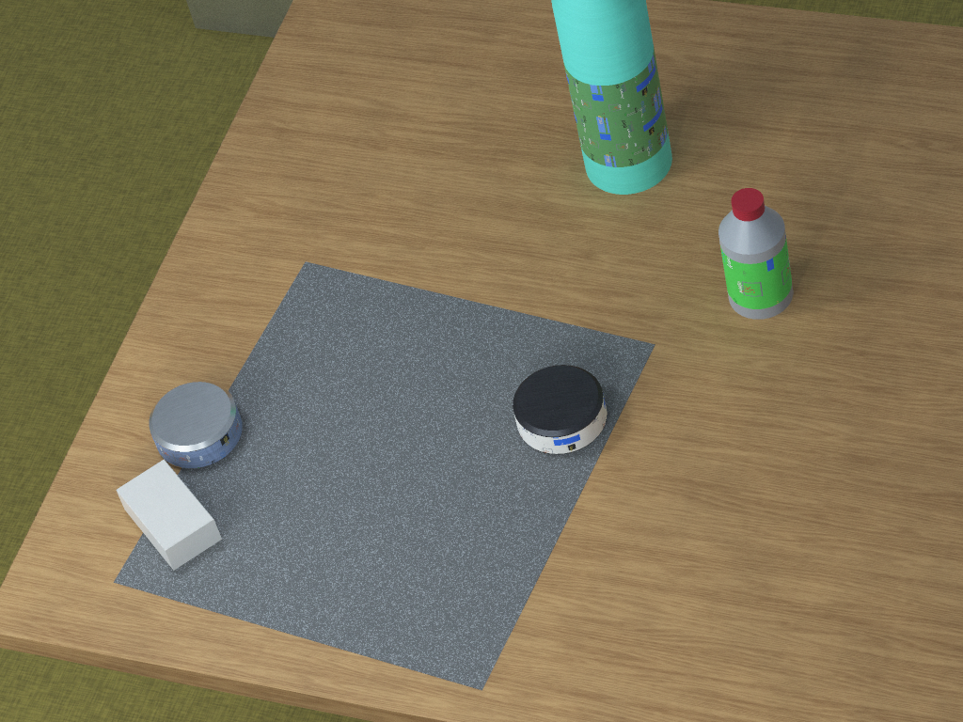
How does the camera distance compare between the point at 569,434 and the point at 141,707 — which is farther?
the point at 141,707

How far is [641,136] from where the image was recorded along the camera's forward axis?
2815 millimetres

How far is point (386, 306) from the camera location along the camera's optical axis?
2.830 metres

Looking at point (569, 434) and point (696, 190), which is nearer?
point (569, 434)

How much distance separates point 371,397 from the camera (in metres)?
2.760

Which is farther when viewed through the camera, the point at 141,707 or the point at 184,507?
the point at 141,707

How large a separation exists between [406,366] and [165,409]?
234 mm

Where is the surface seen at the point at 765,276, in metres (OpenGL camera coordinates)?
(0.265, 0.079, -2.695)

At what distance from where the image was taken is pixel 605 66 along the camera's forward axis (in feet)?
8.967

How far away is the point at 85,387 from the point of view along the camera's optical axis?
13.258ft

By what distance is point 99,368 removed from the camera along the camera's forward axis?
4.060m

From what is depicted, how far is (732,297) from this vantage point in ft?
8.987

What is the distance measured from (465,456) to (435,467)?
2.9 cm

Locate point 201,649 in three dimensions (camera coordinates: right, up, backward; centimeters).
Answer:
(-25.3, -26.1, -260.7)

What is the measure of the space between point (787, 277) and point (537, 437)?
0.940 ft

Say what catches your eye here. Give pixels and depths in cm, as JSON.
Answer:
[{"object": "can", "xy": [560, 409], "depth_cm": 266.7}, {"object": "bottle", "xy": [755, 257], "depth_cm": 267.2}]

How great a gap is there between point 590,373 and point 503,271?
192 millimetres

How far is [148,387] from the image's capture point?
281.5 cm
